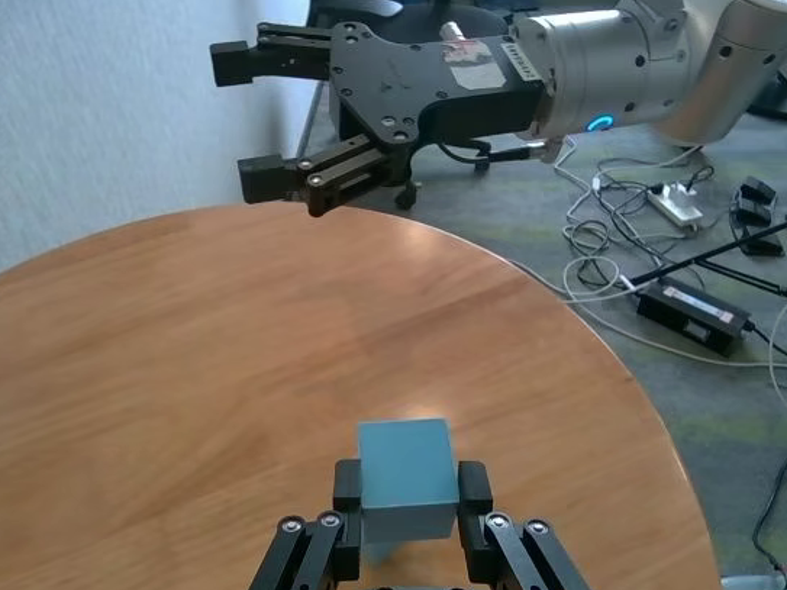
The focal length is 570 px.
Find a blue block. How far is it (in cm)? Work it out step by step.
Location: (407, 464)
Endpoints: (406, 420), (411, 540)
Size in the image = sqrt((411 - 406)**2 + (540 - 420)**2) = 120 px
Real size ~ 3.9 cm
Depth = focal length * real size / size in the image = 570 * 3.9 / 120 = 18.5 cm
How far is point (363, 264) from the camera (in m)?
0.47
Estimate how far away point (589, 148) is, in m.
1.98
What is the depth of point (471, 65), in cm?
26.7
